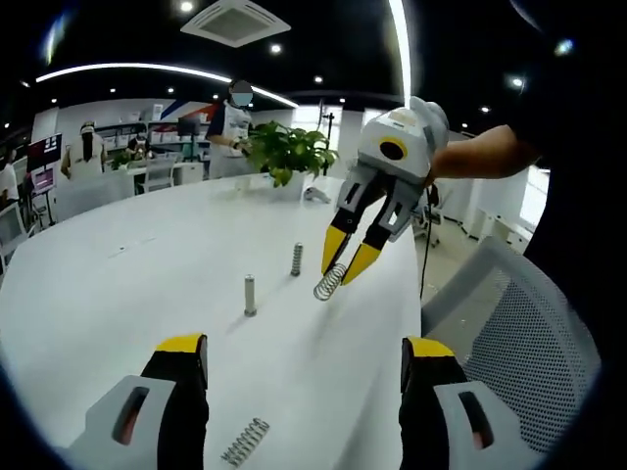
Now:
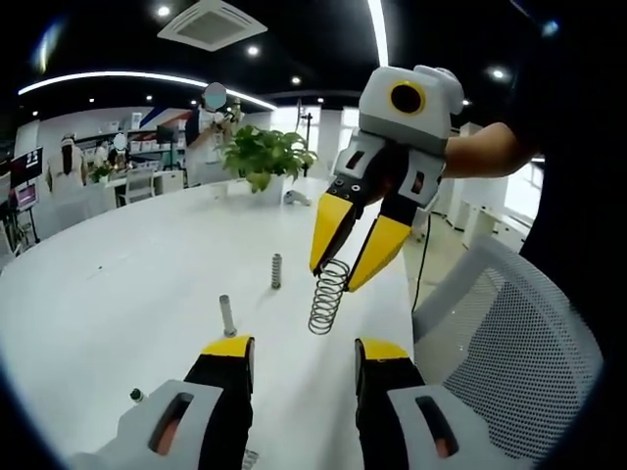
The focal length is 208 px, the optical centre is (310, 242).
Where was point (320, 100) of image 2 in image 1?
[342, 100]
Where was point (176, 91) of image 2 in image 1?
[198, 85]
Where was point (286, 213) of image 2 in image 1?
[306, 208]
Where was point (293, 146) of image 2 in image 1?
[315, 144]
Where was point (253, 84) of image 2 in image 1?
[276, 82]
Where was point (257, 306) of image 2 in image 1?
[276, 291]
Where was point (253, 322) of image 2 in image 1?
[270, 306]
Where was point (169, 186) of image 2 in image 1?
[189, 177]
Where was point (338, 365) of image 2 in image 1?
[349, 348]
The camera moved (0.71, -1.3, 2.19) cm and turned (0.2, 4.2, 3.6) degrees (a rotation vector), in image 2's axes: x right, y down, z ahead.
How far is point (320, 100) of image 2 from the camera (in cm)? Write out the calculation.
In image 1: (342, 100)
Lens distortion: too large to triangulate
Estimated depth ~ 438.4 cm
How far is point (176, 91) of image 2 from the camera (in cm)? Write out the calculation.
In image 1: (198, 85)
Lens distortion: too large to triangulate
Estimated depth ~ 326.3 cm
